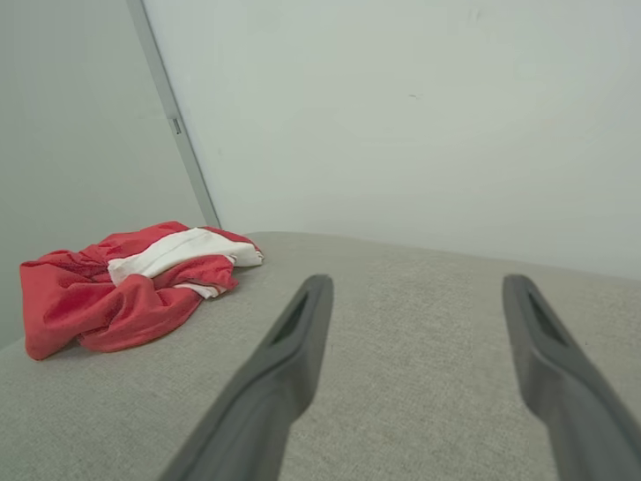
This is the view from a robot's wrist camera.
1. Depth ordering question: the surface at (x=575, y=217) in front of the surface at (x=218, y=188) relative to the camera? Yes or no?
Yes
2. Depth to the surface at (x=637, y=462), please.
Around 52 mm
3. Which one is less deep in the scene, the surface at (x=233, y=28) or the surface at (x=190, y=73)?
The surface at (x=233, y=28)
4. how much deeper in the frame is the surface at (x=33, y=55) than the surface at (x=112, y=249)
Around 354 mm
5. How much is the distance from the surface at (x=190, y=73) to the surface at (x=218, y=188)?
Around 244 mm
